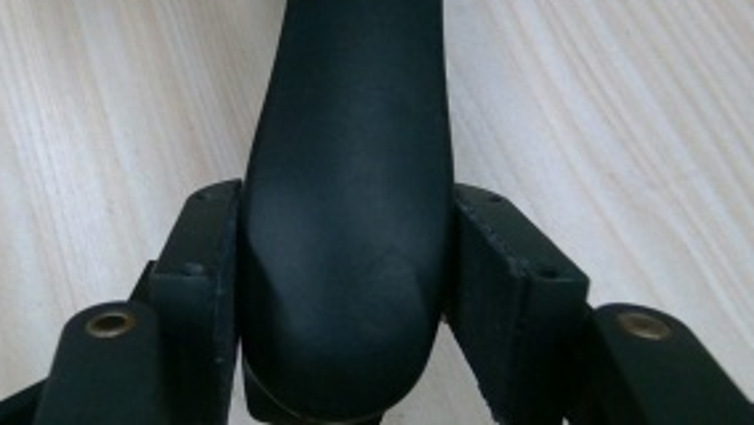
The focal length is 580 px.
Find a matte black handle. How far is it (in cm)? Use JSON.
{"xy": [346, 187], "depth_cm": 9.3}
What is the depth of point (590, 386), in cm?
7.0
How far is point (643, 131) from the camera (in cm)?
19.6
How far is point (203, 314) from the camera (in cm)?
7.3
